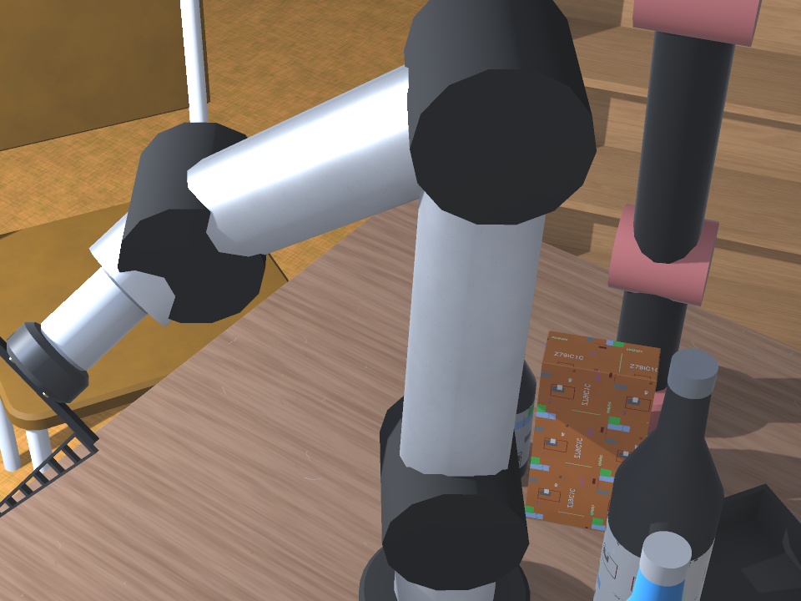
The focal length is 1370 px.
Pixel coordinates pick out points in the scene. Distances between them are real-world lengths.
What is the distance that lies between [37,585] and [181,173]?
379 mm

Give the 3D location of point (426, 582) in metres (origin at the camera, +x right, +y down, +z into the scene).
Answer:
(0.019, 0.201, 0.976)

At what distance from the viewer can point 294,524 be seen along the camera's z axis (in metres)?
1.162

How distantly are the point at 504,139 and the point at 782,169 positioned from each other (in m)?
1.591

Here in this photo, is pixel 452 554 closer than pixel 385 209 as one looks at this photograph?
No

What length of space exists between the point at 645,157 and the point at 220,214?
1.147 feet

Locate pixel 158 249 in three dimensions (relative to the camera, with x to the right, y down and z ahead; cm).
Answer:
(-16.6, -3.5, 94.3)

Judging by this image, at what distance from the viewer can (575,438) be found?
1.103 meters

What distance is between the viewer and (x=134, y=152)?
3.096m

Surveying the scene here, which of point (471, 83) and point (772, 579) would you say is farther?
point (772, 579)

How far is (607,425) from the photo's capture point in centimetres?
108.7

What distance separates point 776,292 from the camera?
7.755 feet

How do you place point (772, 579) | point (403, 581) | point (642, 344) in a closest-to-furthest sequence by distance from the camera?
point (403, 581) < point (772, 579) < point (642, 344)

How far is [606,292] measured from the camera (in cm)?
141.7

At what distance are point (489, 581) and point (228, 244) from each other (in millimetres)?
302

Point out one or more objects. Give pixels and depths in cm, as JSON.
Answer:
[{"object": "box", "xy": [586, 425], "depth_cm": 109.2}]

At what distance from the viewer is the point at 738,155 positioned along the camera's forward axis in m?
2.236

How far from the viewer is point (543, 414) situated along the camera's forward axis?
109.5 centimetres
